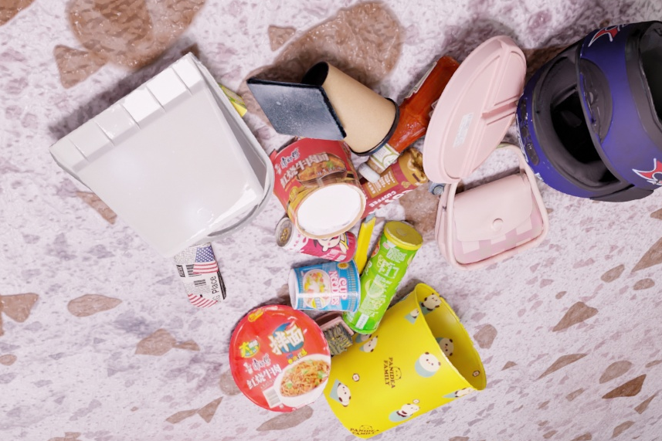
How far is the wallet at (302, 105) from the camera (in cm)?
93.5
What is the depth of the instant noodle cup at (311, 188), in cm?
104.1
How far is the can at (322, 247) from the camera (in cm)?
115.8
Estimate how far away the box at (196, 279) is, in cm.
113.9
